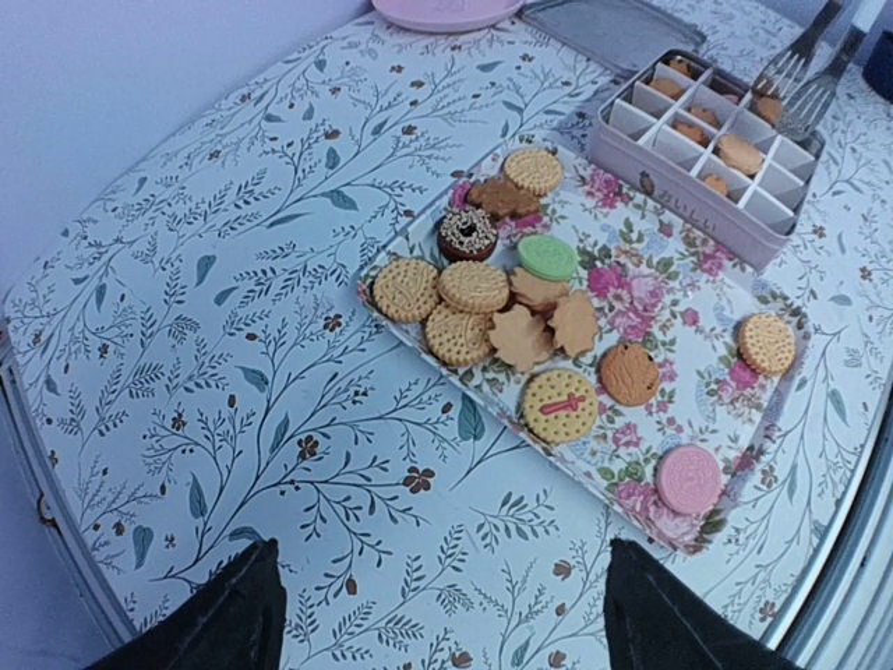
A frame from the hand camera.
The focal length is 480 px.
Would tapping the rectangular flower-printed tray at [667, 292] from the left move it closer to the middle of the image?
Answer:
no
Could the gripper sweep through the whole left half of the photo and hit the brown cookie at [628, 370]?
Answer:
no
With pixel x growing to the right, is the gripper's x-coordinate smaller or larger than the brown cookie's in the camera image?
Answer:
smaller
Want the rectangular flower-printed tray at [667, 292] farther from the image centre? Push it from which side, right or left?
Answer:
left
